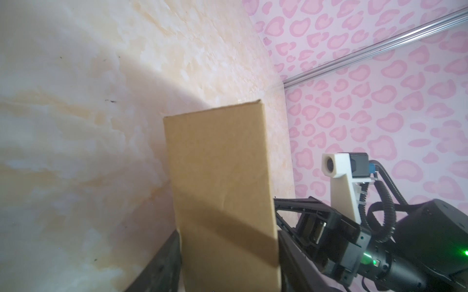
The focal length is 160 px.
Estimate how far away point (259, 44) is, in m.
0.593
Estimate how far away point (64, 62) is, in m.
0.129
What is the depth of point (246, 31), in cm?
49.8
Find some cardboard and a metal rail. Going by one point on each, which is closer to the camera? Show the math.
Cardboard: at (217, 140), depth ~ 7.8 cm
Metal rail: at (385, 44), depth ~ 64.5 cm
Comparison: 7.8 < 64.5
Closer: cardboard
